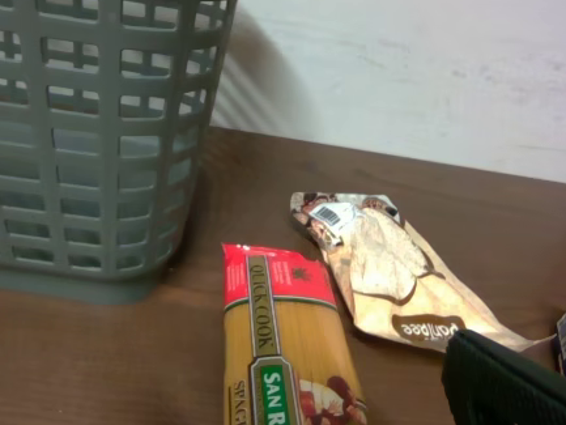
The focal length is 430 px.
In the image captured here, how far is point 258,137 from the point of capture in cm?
60.5

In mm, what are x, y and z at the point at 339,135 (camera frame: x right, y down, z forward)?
(80, -112, 628)

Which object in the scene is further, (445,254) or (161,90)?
(445,254)

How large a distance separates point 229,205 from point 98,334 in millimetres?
202

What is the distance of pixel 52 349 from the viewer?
264 mm

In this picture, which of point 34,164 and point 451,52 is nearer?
point 34,164

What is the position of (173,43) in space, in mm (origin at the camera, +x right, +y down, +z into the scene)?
(-49, -75, 184)

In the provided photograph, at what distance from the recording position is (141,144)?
0.707 feet

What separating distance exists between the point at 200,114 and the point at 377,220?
26.3 centimetres

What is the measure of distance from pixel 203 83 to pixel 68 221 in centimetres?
11.6

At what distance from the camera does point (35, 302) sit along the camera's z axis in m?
0.291

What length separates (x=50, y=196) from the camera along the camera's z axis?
0.746 feet

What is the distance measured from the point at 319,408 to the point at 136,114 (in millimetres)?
187

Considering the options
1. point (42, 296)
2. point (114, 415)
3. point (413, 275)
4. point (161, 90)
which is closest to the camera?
point (161, 90)

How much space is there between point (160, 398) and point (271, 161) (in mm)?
352

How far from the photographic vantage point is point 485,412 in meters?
0.091

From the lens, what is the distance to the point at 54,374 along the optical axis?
251 mm

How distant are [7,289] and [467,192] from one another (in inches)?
21.32

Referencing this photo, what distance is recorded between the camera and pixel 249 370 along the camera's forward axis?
0.842 feet

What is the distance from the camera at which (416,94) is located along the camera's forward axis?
59.7cm

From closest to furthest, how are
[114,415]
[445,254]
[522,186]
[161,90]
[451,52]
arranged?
[161,90] < [114,415] < [445,254] < [451,52] < [522,186]

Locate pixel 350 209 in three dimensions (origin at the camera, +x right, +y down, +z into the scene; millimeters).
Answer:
(65, -3, 427)

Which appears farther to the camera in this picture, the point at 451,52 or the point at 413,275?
the point at 451,52
